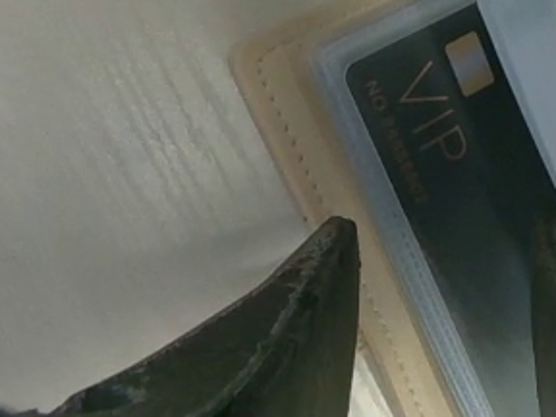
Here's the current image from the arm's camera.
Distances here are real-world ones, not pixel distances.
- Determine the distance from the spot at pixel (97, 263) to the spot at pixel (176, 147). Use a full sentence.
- A straight line from the spot at pixel (97, 263) to the spot at pixel (176, 147) would be 2.3 centimeters long.
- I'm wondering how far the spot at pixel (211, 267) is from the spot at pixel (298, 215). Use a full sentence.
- The vector from the spot at pixel (298, 215) to the spot at pixel (211, 267) has a length of 1.8 centimeters.
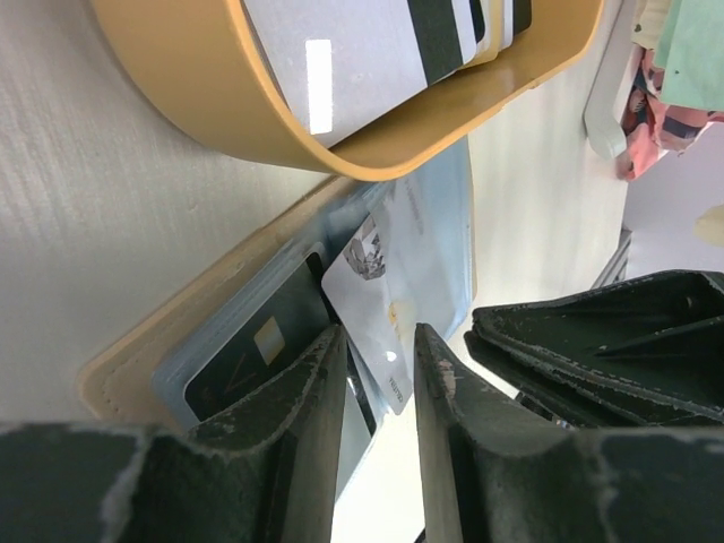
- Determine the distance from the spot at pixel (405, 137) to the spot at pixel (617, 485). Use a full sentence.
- A straight line from the spot at pixel (405, 137) to the spot at pixel (617, 485) would be 9.4 centimeters long.
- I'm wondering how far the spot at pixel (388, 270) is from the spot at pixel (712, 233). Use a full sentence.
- The vector from the spot at pixel (712, 233) to the spot at pixel (388, 270) has a length of 24.4 centimeters.
